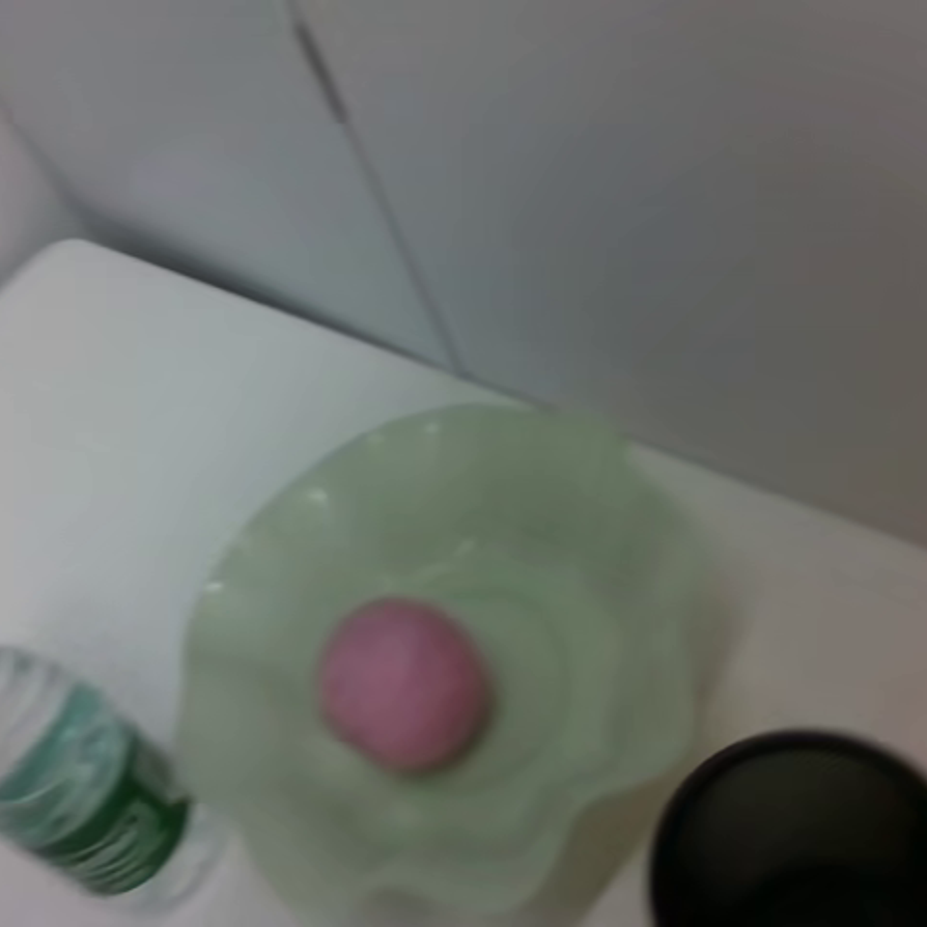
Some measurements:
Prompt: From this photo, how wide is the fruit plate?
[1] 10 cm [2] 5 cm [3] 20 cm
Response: 3

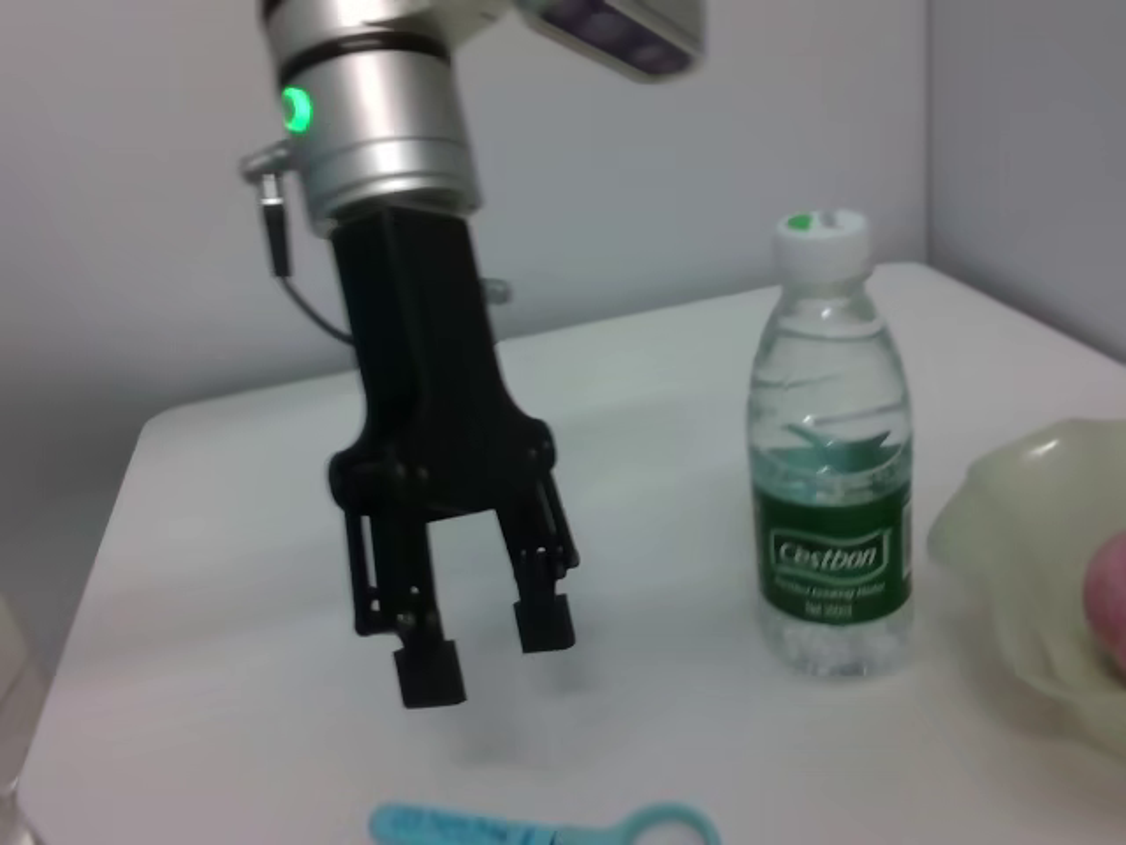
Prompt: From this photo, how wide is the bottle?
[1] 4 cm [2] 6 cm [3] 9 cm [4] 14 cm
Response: 2

